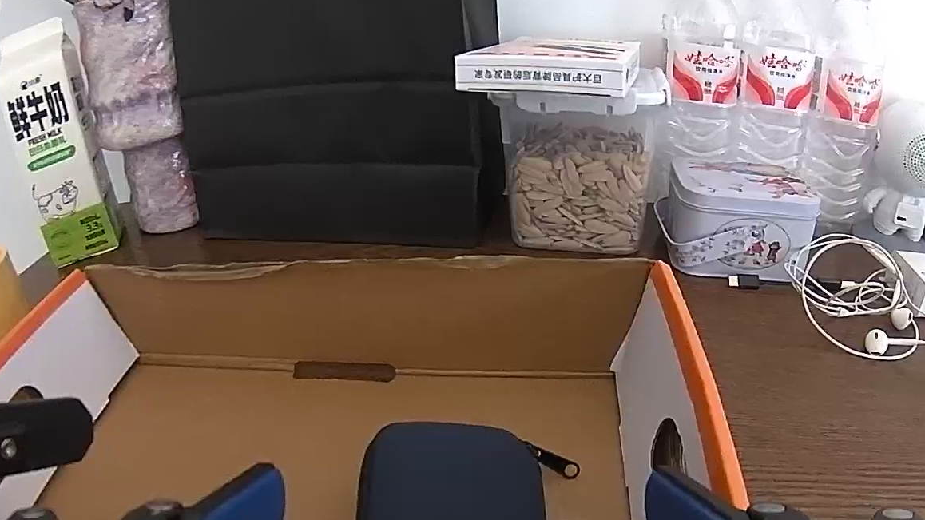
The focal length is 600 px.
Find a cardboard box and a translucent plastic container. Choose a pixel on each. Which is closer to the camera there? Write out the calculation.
Cardboard box: at (286, 366), depth ≈ 32.2 cm
Translucent plastic container: at (578, 152), depth ≈ 38.3 cm
Comparison: 32.2 < 38.3
Closer: cardboard box
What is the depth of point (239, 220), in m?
0.476
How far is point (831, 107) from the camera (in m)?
0.373
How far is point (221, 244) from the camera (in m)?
0.484
